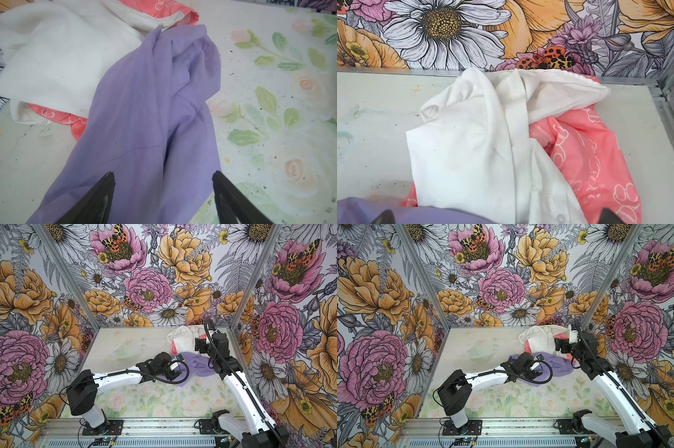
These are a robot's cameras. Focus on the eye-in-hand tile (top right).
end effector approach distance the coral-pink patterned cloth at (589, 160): 20.5 cm.
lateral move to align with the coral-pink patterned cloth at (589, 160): Right: 15.1 cm.
